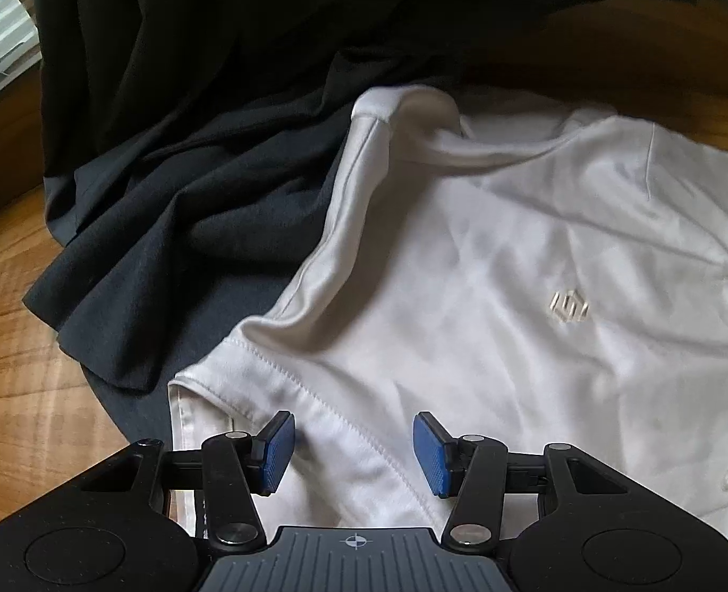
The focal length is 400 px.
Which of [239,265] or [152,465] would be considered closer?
[152,465]

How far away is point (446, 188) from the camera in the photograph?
0.224m

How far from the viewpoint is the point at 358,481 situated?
0.503 ft

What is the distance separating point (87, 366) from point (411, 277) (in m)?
0.185

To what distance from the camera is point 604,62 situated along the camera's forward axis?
0.853ft

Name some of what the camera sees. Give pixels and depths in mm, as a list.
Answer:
- white shirt [493,282]: 192 mm
- small embroidered logo [567,307]: 179 mm

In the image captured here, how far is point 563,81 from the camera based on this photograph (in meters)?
0.279

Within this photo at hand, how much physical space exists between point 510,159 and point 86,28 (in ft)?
1.000

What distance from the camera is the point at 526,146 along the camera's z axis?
228 millimetres

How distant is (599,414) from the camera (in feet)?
0.495

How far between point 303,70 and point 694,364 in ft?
0.961

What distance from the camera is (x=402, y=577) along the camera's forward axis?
48 mm

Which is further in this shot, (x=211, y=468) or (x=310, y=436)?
(x=310, y=436)

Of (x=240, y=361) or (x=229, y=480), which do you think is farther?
(x=240, y=361)

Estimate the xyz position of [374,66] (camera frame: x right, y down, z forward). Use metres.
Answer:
(0.007, -0.149, 0.227)

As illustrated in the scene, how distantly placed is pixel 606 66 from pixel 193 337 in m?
0.390

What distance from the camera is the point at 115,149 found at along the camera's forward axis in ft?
0.795

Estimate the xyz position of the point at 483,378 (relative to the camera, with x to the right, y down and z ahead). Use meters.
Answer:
(0.054, 0.036, 0.170)
